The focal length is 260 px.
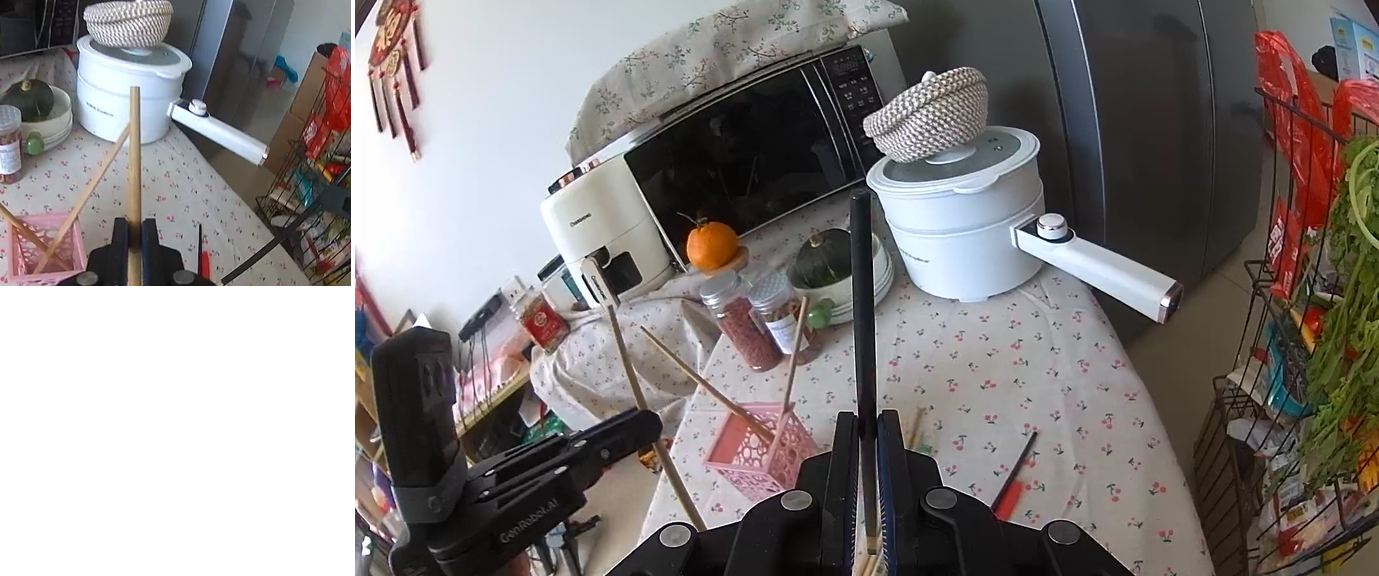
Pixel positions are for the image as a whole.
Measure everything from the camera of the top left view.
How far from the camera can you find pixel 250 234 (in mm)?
435

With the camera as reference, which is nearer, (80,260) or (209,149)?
(80,260)

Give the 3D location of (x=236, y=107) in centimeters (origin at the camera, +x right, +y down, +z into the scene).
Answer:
(24.7, -14.5, 103.6)

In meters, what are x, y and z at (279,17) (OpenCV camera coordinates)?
(0.456, -0.528, 0.968)

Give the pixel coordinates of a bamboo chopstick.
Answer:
[133,156]

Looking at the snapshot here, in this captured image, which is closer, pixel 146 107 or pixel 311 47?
pixel 146 107

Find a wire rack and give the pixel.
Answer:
(332,243)

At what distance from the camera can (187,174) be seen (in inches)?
20.66

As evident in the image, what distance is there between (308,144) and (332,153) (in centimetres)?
7.2

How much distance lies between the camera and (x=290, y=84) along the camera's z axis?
252.1 centimetres

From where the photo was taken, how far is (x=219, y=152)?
1196 millimetres

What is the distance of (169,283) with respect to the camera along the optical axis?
2.89 inches

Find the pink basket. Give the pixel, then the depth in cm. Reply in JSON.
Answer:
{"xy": [46, 255], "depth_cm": 24.5}

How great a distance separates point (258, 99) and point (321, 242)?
100.4cm

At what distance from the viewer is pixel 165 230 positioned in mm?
399

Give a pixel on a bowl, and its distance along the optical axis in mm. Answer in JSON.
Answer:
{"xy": [58, 117], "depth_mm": 424}

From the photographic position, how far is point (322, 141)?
49.0 cm

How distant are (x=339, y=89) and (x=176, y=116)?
0.342 meters

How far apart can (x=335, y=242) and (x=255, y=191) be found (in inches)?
24.61

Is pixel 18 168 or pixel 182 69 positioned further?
pixel 182 69

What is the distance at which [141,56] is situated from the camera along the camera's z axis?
48.5 cm
